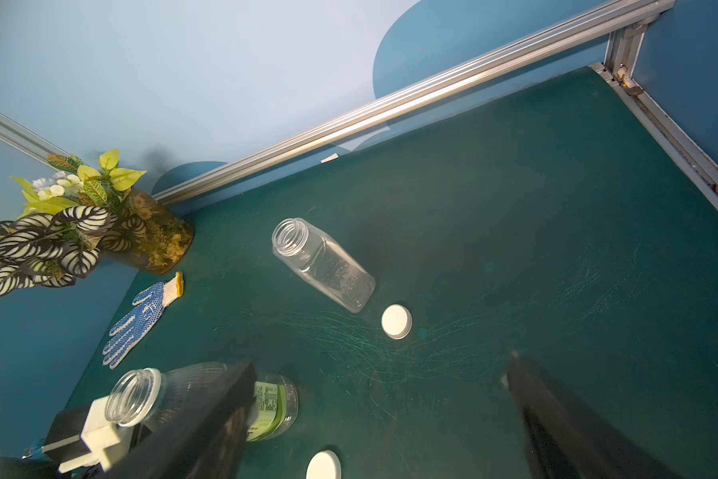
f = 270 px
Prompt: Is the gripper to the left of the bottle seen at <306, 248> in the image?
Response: no

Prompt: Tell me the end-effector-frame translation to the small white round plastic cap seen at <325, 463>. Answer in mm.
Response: left: 68 millimetres / down: 286 millimetres / forward: 102 millimetres

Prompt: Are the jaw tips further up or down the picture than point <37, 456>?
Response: up

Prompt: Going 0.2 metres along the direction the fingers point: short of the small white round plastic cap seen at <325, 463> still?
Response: no

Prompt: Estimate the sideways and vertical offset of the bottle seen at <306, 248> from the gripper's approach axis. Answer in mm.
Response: left: 88 millimetres / down: 71 millimetres

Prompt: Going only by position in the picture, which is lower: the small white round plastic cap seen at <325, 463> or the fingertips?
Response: the small white round plastic cap seen at <325, 463>

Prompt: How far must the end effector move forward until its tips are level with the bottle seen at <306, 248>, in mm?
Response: 199 millimetres

